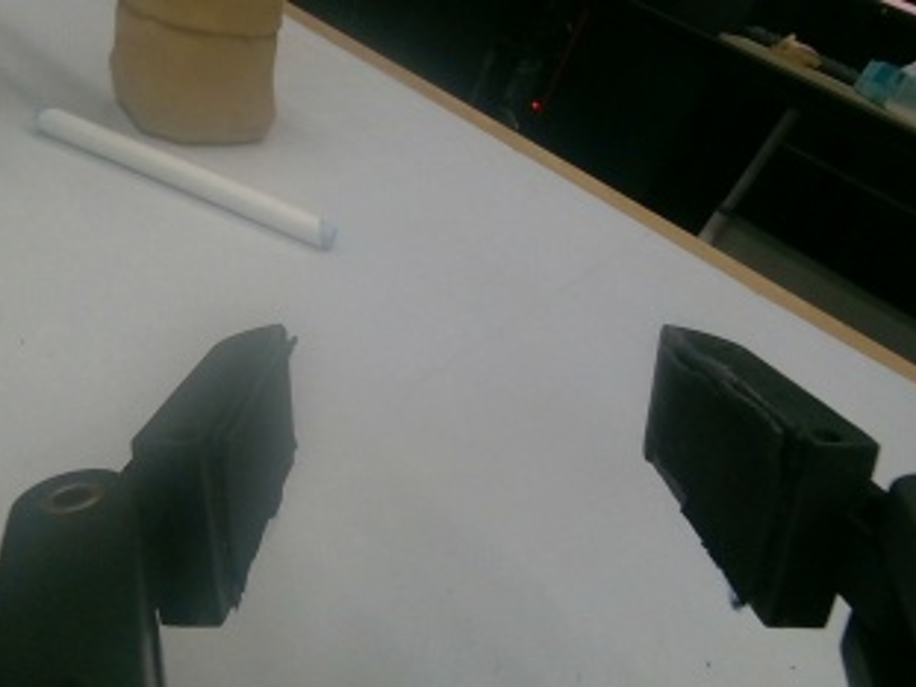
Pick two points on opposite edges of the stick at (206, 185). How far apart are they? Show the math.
True size ≈ 14.5 cm
Opposite edges: (37, 115), (333, 239)
Apparent size = √((333 − 37)² + (239 − 115)²) = 321 px
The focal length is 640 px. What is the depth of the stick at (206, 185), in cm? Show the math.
Distance from the camera = focal length × true size / apparent size = 640 × 14.5 / 321 = 28.9 cm
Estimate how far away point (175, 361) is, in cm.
21.1
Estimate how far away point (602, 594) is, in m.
0.193
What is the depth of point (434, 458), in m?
0.214
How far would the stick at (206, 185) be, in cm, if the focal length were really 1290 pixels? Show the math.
Distance from the camera = focal length × true size / apparent size = 1290 × 14.5 / 321 = 58.3 cm
